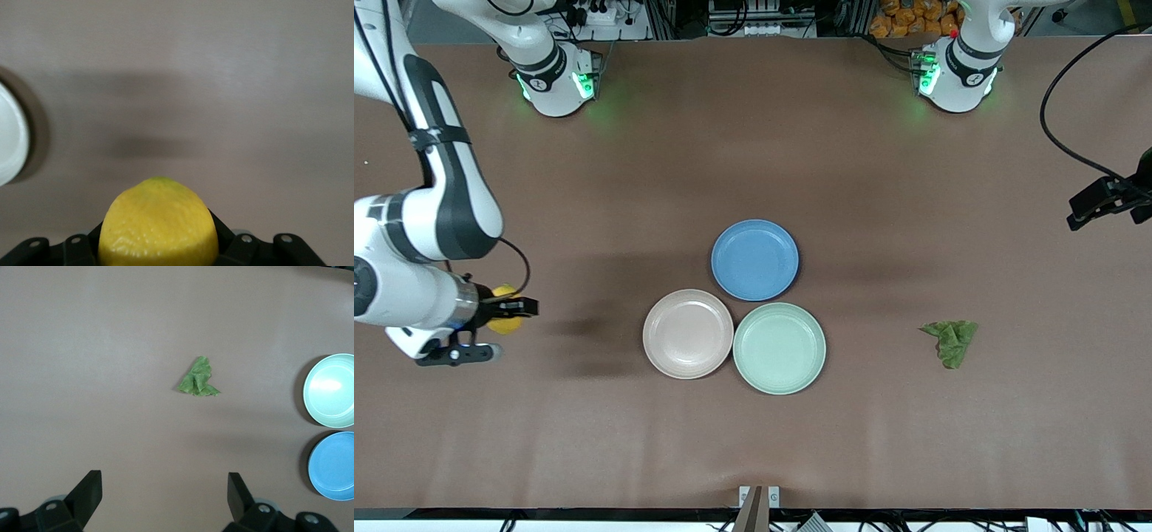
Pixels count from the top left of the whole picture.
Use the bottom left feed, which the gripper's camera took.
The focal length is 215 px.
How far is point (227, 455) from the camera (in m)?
0.599
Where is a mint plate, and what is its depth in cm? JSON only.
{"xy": [332, 391], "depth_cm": 57.5}
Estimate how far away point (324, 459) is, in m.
0.595
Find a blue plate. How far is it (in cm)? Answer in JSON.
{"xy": [333, 466], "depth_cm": 59.8}
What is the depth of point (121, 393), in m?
0.579
